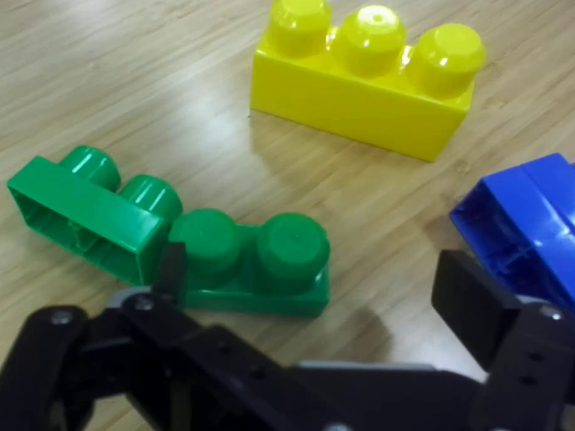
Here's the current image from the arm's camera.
<question>Which is further into the scene, the yellow block at 359,100 or the blue brick at 557,235? Format: JSON</question>
<answer>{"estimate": "yellow block"}</answer>
<question>How much is the width of the yellow block at 359,100 (centimetres)? Format: JSON</question>
<answer>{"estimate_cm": 6.0}</answer>
<question>Could you tell me how long the yellow block at 359,100 is in the real world (centimetres)? Format: JSON</question>
<answer>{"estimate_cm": 9.3}</answer>
